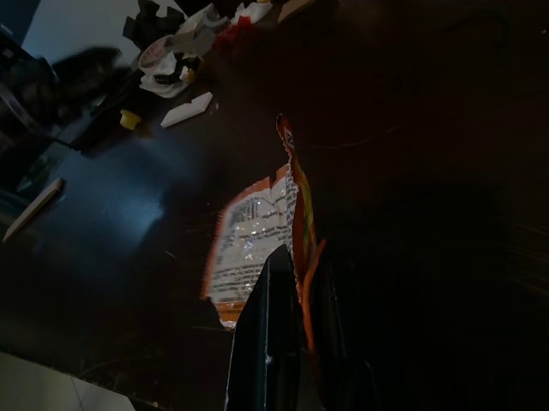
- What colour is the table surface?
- The table surface is a very dark brown, almost black.
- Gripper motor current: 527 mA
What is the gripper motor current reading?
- The gripper motor current is 527 mA.
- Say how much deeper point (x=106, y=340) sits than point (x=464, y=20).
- 3.9 cm
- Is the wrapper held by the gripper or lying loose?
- Held by the gripper
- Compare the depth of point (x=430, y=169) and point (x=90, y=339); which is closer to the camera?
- point (x=430, y=169)
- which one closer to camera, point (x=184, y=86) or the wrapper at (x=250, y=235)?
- the wrapper at (x=250, y=235)
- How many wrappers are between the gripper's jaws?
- There is one wrapper between the gripper's jaws.
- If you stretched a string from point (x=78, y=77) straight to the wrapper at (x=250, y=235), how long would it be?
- 27.8 cm
